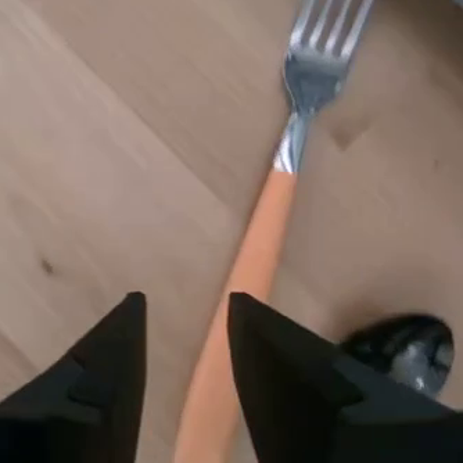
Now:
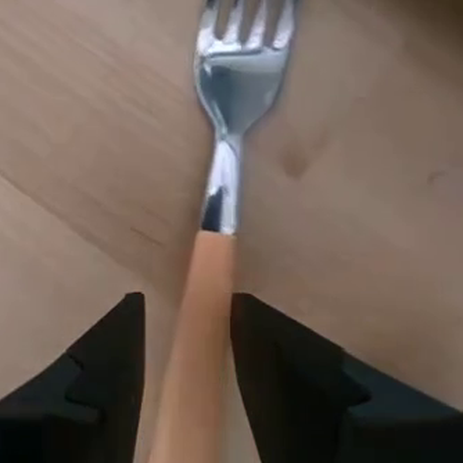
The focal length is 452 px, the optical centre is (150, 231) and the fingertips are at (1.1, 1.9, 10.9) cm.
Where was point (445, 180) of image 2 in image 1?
[444, 169]
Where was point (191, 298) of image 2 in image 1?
[258, 219]
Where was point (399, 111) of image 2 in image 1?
[420, 114]
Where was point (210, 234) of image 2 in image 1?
[278, 172]
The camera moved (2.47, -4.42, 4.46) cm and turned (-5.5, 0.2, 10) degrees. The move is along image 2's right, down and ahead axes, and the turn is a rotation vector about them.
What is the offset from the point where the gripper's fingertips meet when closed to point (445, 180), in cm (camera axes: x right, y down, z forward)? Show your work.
Same point in image 1: (444, 169)
Lens distortion: small
Corrected for the turn = (444, 169) rotated by (5.5, -0.2, -10) degrees = (429, 73)
Parallax in y = 73 - 180 = -107 px
Pixels from centre = 73 - 231 = -158 px
Depth = (focal length × move down - pixels from centre × move ahead) / parallax = (452 × (-4.42) - (-158) × 4.46) / (-107) = (-1997.84 - (-704.68)) / (-107) = -1293.16 / (-107) = 12.1 cm
Right of the camera = (x - centre x) × depth / focal length = (445 - 150) × 12.1 / 452 = 7.9 cm
Down from the camera = (y - centre y) × depth / focal length = (180 - 231) × 12.1 / 452 = -1.4 cm
Offset = (right, down, depth) - fingertips = (7.9, -1.4, 12.1) - (1.1, 1.9, 10.9) = (6.8, -3.3, 1.2) cm
Between the fingers? no
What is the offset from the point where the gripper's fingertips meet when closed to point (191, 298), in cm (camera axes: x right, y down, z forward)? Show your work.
Same point in image 1: (258, 219)
Lens distortion: small
Corrected for the turn = (258, 219) rotated by (5.5, -0.2, -10) degrees = (250, 157)
Parallax in y = 157 - 298 = -141 px
Pixels from centre = 157 - 231 = -74 px
Depth = (focal length × move down - pixels from centre × move ahead) / parallax = (452 × (-4.42) - (-74) × 4.46) / (-141) = (-1997.84 - (-330.04)) / (-141) = -1667.8 / (-141) = 11.8 cm
Right of the camera = (x - centre x) × depth / focal length = (191 - 150) × 11.8 / 452 = 1.1 cm
Down from the camera = (y - centre y) × depth / focal length = (298 - 231) × 11.8 / 452 = 1.7 cm
Offset = (right, down, depth) - fingertips = (1.1, 1.7, 11.8) - (1.1, 1.9, 10.9) = (0.0, -0.2, 0.9) cm
Between the fingers? maybe
